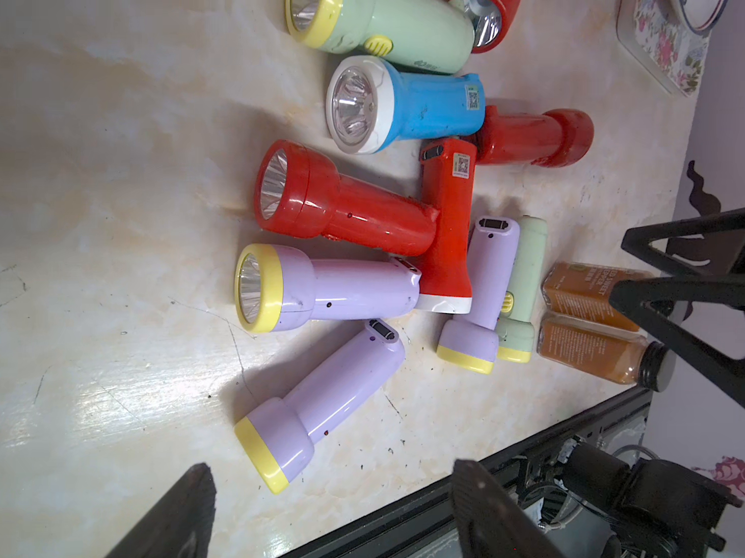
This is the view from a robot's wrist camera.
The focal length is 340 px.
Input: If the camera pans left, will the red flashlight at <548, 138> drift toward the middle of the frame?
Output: no
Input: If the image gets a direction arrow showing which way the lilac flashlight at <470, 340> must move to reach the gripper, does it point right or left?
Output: left
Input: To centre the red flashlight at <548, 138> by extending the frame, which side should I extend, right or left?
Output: right
